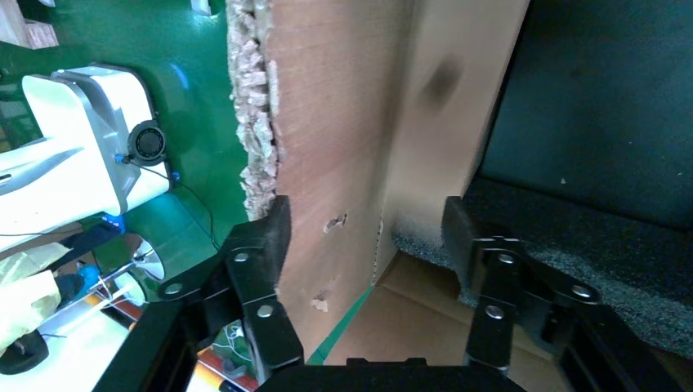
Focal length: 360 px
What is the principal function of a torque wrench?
It tightens fasteners to a specified torque.

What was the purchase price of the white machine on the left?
The photo cannot tell.

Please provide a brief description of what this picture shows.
A black two-fingered gripper is positioned over an open cardboard container with dark grey padding inside, while a white machine stands on a green floor to the left.

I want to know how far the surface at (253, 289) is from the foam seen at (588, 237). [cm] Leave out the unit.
28.8

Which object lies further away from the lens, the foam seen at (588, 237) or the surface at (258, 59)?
foam seen at (588, 237)

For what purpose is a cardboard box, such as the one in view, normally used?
Packing, storing or shipping items

